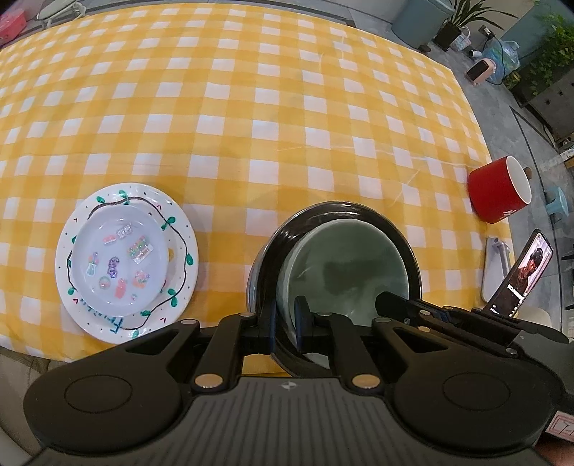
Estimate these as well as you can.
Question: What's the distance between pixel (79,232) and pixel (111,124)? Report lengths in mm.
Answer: 140 mm

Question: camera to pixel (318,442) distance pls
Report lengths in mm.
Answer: 41 mm

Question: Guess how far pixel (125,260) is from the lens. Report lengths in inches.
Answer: 8.0 in

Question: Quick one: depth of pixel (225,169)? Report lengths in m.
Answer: 0.265 m

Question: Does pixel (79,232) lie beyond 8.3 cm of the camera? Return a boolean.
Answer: true

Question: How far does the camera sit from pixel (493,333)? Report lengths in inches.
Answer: 5.0 in

